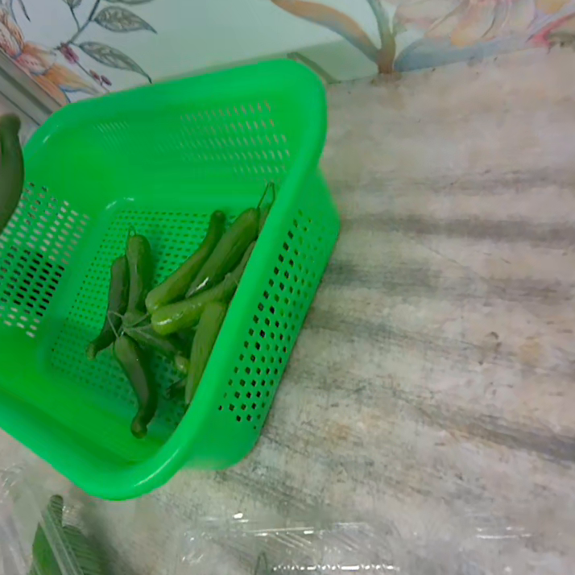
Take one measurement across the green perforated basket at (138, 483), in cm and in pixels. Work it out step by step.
Physical size ≈ 26.3 cm
Opposite edges: (61, 473), (219, 71)
Apparent size = √((219 − 61)² + (473 − 71)²) = 432 px
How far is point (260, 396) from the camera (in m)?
0.334
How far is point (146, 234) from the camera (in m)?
0.514
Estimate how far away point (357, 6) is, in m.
0.361
